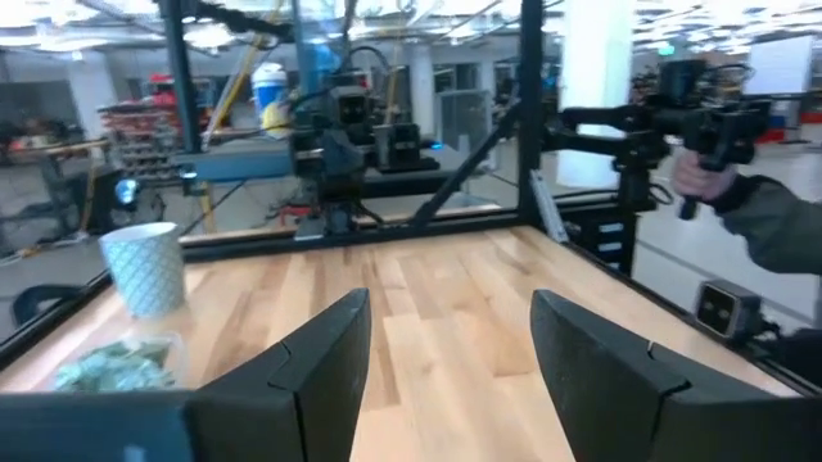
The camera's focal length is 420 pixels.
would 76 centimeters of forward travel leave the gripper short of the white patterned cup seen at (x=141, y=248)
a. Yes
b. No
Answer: b.
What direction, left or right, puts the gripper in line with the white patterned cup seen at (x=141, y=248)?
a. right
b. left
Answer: b.
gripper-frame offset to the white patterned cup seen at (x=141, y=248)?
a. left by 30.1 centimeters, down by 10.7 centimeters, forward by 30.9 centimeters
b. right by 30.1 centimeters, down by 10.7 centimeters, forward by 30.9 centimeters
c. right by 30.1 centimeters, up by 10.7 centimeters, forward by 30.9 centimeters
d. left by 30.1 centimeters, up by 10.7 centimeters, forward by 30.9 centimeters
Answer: a.
